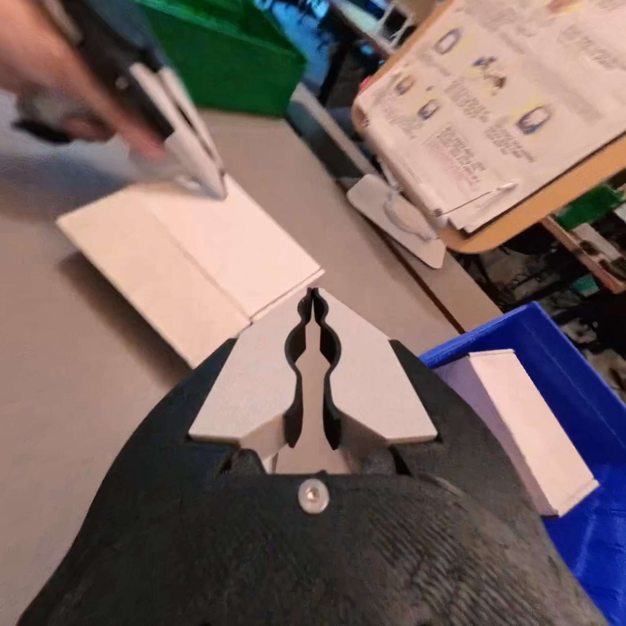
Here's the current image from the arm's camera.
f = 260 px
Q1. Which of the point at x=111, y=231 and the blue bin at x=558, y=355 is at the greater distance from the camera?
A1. The blue bin at x=558, y=355

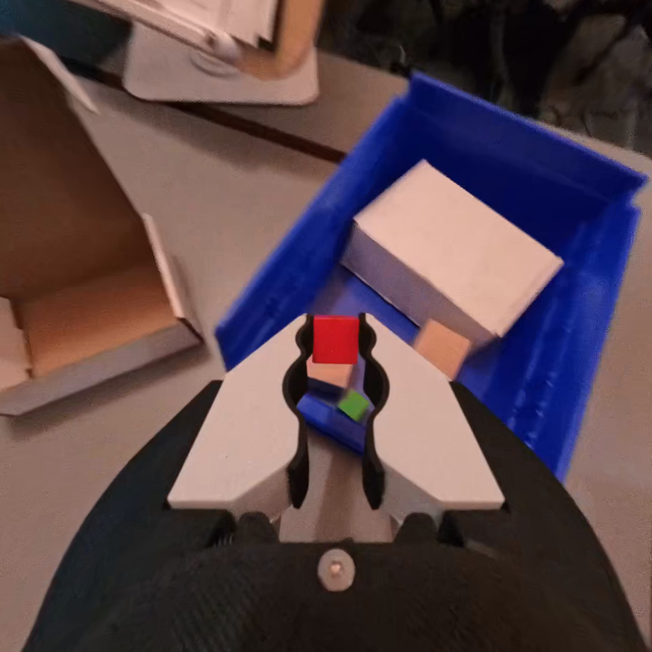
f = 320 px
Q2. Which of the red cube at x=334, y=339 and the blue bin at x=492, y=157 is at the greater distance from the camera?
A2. The blue bin

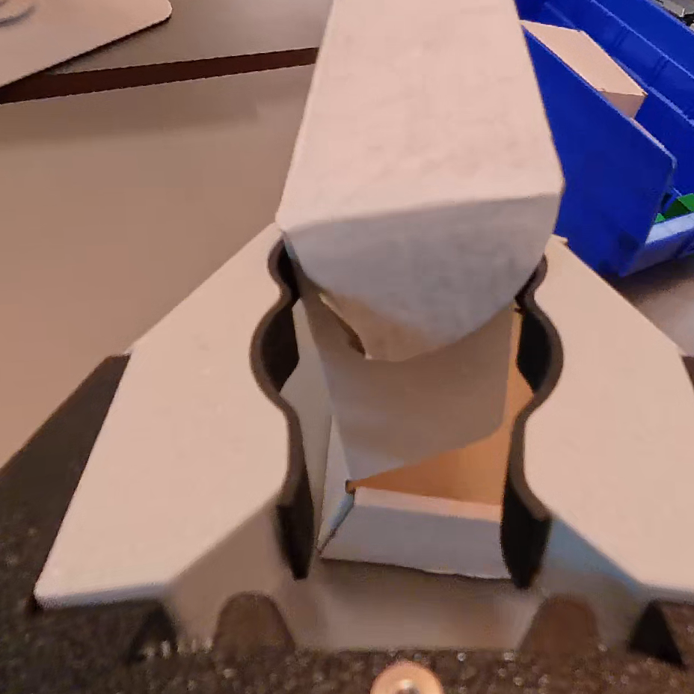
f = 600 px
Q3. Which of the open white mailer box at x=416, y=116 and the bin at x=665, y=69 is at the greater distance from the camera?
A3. The bin

